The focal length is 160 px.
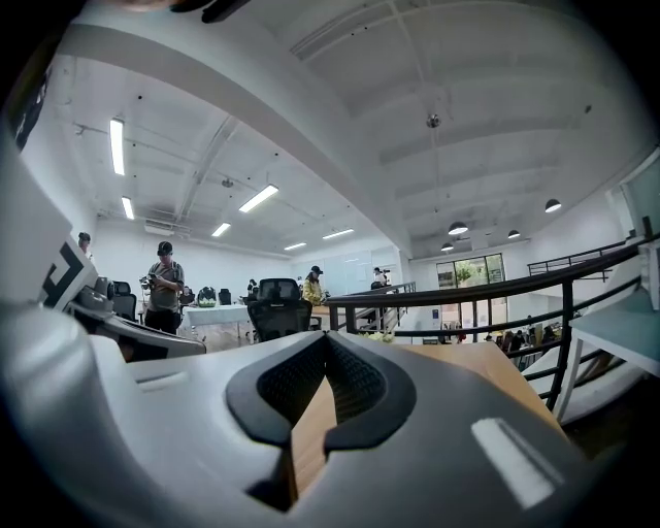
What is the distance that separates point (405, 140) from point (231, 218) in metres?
5.457

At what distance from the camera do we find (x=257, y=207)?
176.02 inches

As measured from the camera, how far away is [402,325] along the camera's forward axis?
313.5 centimetres

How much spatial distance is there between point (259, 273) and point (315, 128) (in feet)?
19.596

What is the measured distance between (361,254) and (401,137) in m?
3.956

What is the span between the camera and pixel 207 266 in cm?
479.5

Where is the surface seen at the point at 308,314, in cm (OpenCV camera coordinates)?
(-16.2, 44.5, 121.1)

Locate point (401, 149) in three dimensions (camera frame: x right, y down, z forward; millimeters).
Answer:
(1539, -2328, 2720)

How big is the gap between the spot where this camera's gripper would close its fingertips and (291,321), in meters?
1.202

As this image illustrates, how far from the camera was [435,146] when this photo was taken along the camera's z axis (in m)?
2.517

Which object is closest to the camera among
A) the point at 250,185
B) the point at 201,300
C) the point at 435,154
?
the point at 201,300

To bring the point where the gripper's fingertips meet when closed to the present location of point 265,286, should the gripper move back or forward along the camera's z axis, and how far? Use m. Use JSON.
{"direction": "forward", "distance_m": 1.036}

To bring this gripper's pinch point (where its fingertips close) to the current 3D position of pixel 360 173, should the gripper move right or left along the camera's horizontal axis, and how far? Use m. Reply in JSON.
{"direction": "right", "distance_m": 0.425}

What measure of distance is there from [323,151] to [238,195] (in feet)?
11.755

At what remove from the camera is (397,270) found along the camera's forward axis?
5.134 metres

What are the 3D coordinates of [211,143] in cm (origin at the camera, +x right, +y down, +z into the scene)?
(-194.7, -191.9, 186.9)

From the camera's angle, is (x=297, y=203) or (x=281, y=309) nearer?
(x=281, y=309)

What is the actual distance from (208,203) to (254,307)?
14.408 feet

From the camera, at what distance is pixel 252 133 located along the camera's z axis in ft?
6.854

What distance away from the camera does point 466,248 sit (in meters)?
5.179

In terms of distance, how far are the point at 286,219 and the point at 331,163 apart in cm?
444.3

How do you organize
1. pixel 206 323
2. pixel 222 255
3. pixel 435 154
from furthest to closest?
pixel 222 255 → pixel 435 154 → pixel 206 323

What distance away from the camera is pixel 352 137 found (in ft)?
6.434

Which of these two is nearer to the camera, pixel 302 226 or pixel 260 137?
pixel 260 137

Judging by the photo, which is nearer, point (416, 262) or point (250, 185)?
point (250, 185)

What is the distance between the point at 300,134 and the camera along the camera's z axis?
3.129 ft

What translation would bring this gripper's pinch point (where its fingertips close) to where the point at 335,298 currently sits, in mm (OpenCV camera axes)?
(56, 234, 1000)
